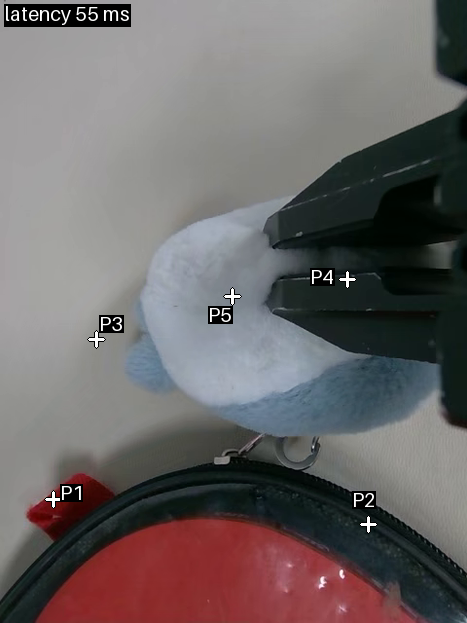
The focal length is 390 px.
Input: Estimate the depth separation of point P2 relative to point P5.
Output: 2 cm
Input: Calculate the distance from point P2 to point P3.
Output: 12 cm
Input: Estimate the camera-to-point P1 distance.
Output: 13 cm
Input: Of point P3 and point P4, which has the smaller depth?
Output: point P4
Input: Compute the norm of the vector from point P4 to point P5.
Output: 3 cm
